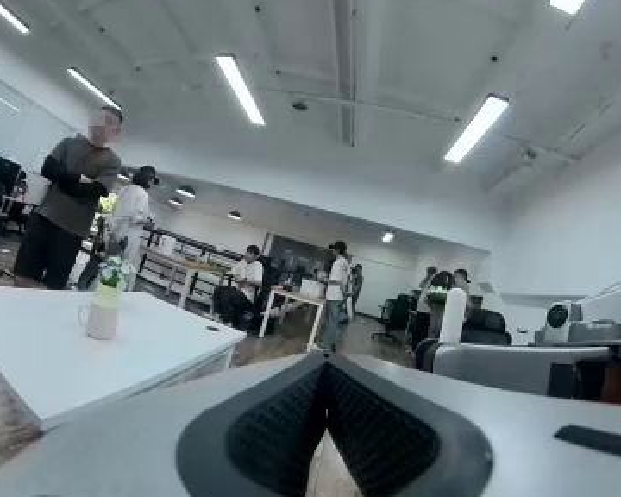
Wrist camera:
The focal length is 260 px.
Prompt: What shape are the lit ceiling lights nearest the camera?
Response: They are long, thin rectangles.

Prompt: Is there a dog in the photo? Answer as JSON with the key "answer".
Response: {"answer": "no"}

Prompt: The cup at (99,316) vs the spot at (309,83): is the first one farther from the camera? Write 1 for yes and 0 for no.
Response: 0

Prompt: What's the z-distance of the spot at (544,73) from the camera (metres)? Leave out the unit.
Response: 1.64

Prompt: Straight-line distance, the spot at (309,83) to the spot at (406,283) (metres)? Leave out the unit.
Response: 4.30

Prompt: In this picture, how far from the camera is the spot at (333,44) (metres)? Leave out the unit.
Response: 2.21

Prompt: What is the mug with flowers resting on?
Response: It is on a white table.

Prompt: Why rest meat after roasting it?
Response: To help it keep its juices

